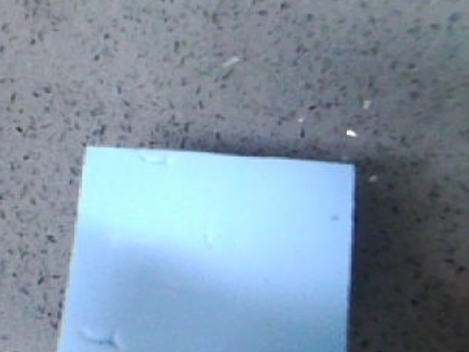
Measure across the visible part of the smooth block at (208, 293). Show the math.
Physical span ~ 6.0 cm
Endpoints: (71, 277), (347, 310)
Span in pixels = sqrt((347 - 71)**2 + (310 - 277)**2) = 278 px
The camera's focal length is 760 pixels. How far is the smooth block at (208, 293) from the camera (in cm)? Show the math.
Distance from the camera = focal length * physical span / span in pixels = 760 * 6.0 / 278 = 16.4 cm
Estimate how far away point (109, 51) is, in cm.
24.4
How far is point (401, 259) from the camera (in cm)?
22.0
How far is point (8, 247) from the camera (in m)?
0.231
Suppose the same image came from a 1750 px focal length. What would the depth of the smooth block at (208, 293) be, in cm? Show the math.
Distance from the camera = focal length * physical span / span in pixels = 1750 * 6.0 / 278 = 37.8 cm
